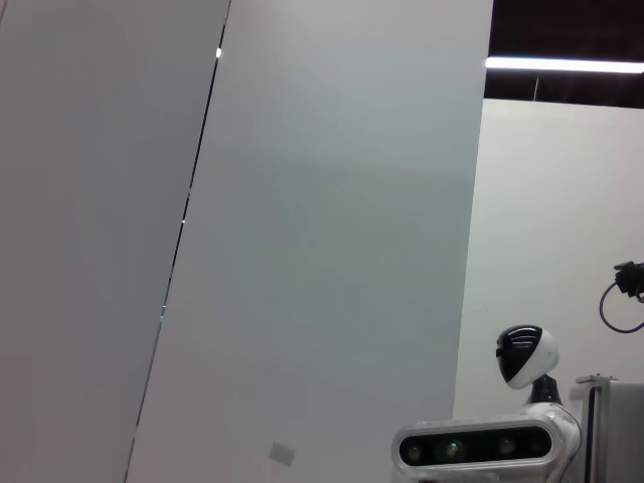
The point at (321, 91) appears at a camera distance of 90 cm.
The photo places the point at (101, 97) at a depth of 66 cm.
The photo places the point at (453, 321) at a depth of 79 cm.
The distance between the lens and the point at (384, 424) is 77 cm.
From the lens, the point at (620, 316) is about 281 cm away.
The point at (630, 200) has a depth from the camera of 295 cm.
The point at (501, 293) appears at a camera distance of 289 cm.
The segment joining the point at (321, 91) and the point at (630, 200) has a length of 254 cm.
